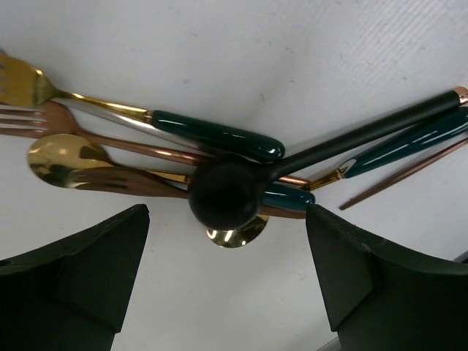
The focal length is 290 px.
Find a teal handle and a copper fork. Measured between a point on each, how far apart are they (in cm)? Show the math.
Teal handle: at (260, 148), depth ≈ 17.4 cm
Copper fork: at (54, 118), depth ≈ 17.2 cm
Offset across the image ≈ 12.6 cm
Depth offset = 17.4 − 17.2 = 0.2 cm
Total distance = √(offset across the image² + depth offset²) = √(12.6² + 0.2²) = 12.6 cm
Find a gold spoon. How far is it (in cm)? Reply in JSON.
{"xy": [57, 155], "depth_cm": 17.2}
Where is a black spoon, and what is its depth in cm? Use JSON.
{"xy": [227, 188], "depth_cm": 16.1}
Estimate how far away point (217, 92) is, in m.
0.17
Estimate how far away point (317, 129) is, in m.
0.18
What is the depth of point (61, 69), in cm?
16.1
